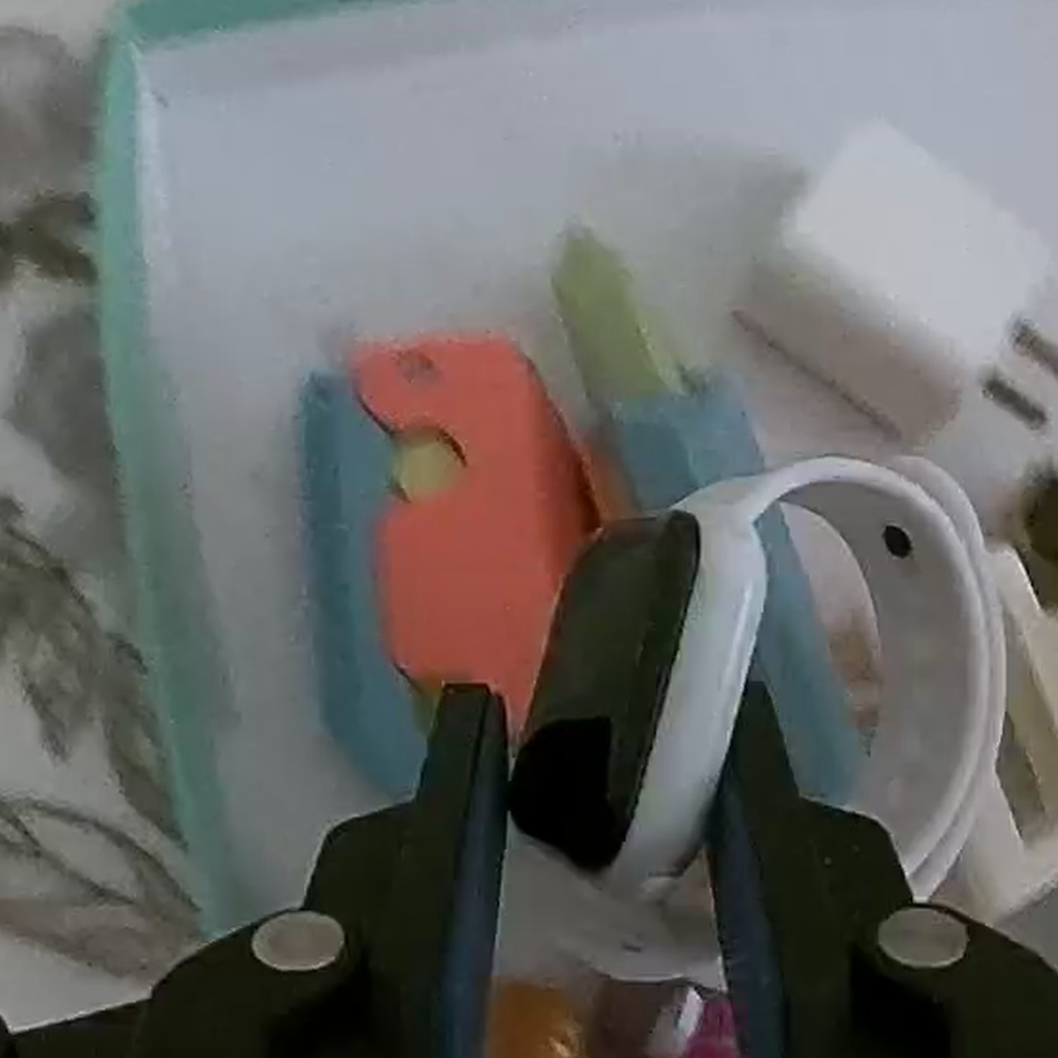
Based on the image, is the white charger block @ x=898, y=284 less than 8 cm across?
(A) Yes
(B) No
A
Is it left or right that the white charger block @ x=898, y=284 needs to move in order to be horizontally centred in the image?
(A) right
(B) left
B
